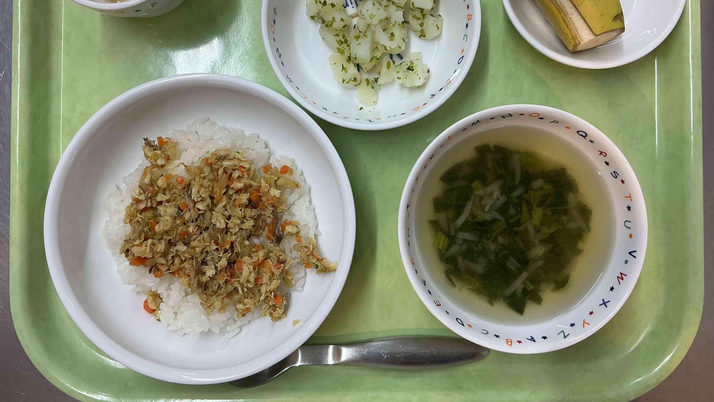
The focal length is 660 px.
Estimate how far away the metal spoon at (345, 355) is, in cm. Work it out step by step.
Opposite edges: (232, 381), (488, 353)
Actual size across the line of sight: about 14.0 cm
Apparent size = sqrt((488 - 232)^2 + (381 - 353)^2) = 258 px
Distance from the camera = focal length * actual size / apparent size = 660 * 14.0 / 258 = 35.8 cm
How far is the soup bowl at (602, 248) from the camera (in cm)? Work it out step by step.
Opposite edges: (398, 228), (646, 228)
Actual size across the line of sight: about 13.0 cm
Apparent size = 646 - 398 = 248 px
Distance from the camera = focal length * actual size / apparent size = 660 * 13.0 / 248 = 34.6 cm
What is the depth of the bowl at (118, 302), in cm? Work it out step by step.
Opposite edges: (43, 228), (356, 228)
Actual size across the line of sight: about 16.5 cm
Apparent size = 356 - 43 = 313 px
Distance from the camera = focal length * actual size / apparent size = 660 * 16.5 / 313 = 34.8 cm
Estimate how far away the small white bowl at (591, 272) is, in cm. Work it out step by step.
Opposite edges: (398, 228), (647, 228)
Actual size across the line of sight: about 13.0 cm
Apparent size = 647 - 398 = 249 px
Distance from the camera = focal length * actual size / apparent size = 660 * 13.0 / 249 = 34.5 cm
